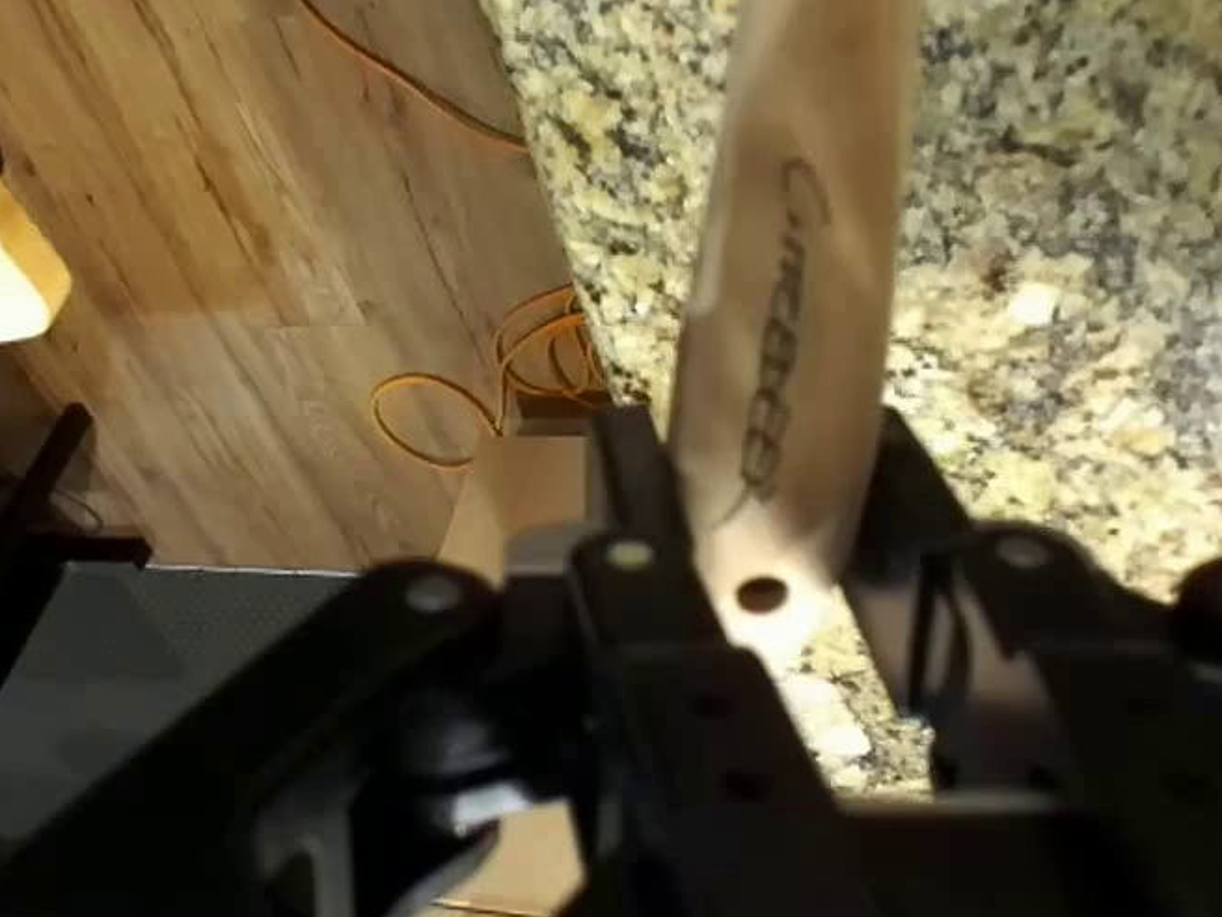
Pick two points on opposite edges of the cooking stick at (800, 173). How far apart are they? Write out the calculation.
Physical span ≈ 1.9 cm
Opposite edges: (715, 163), (900, 186)
Apparent span = √((900 − 715)² + (186 − 163)²) = 186 px
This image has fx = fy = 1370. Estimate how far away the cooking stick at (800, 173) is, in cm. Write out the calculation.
Depth = focal length × physical span ÷ apparent span = 1370 × 1.9 ÷ 186 = 14.0 cm
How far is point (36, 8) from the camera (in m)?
1.571
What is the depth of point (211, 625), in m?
2.582
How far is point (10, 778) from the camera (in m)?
3.498
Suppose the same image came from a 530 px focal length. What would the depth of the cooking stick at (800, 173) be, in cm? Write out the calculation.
Depth = focal length × physical span ÷ apparent span = 530 × 1.9 ÷ 186 = 5.4 cm
